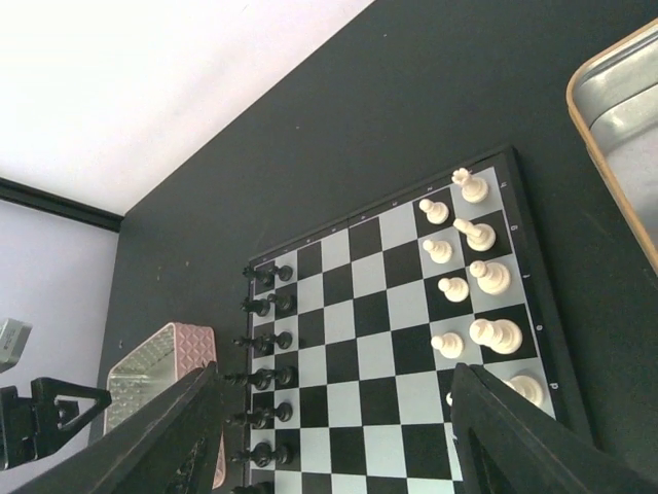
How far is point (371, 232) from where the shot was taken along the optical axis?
1.087ft

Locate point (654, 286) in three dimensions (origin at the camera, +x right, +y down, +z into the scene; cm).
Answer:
(17.3, 2.0, 20.9)

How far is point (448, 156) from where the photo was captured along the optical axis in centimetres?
31.7

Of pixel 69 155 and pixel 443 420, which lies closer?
pixel 443 420

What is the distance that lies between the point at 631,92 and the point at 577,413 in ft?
0.606

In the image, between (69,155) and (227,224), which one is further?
(69,155)

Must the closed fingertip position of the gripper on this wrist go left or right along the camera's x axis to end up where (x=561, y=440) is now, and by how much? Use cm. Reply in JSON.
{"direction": "right", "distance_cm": 3.2}

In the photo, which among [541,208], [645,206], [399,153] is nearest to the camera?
[645,206]

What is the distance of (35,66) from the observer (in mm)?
522

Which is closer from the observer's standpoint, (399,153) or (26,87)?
(399,153)

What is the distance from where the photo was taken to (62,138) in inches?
25.33

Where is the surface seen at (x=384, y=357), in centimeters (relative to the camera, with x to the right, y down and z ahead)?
(4.3, 7.9, 29.0)

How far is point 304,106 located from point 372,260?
0.797 ft

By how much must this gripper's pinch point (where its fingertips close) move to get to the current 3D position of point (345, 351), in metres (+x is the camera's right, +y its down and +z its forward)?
(0.014, 0.047, 0.220)

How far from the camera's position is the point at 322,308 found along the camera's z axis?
1.133 feet

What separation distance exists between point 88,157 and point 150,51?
0.896 ft

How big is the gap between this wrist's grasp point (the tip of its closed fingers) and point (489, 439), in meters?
0.035

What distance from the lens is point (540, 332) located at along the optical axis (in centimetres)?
22.5

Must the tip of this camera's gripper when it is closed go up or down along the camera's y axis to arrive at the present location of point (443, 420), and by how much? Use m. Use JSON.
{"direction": "down", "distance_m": 0.074}

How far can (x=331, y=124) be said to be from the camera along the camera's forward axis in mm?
432

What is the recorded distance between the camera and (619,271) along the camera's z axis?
221 mm

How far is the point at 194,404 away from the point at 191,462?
13 millimetres

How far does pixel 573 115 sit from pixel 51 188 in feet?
2.817

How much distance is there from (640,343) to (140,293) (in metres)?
0.644

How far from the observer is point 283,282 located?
389 mm

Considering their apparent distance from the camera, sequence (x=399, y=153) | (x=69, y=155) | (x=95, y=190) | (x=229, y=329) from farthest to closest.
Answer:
1. (x=95, y=190)
2. (x=69, y=155)
3. (x=229, y=329)
4. (x=399, y=153)

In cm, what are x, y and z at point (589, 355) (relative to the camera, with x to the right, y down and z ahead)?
(14.6, 5.9, 22.0)
